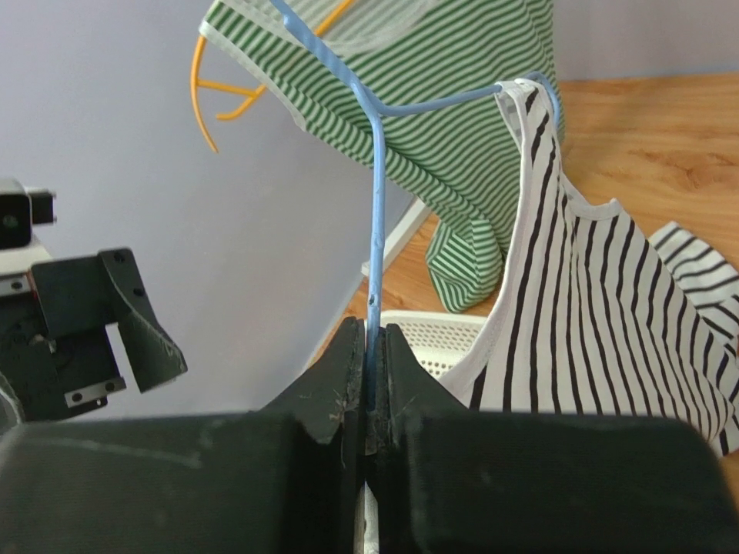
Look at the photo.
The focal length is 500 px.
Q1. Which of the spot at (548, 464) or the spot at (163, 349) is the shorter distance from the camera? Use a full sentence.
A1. Between the spot at (548, 464) and the spot at (163, 349), the one closer to the camera is the spot at (548, 464).

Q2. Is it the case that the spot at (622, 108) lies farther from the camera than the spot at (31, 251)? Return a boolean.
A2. True

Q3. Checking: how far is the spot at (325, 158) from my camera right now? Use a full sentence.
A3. The distance between the camera and the spot at (325, 158) comes out to 866 mm.

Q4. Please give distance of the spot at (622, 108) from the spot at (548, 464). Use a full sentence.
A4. A straight line from the spot at (622, 108) to the spot at (548, 464) would be 790 mm long.

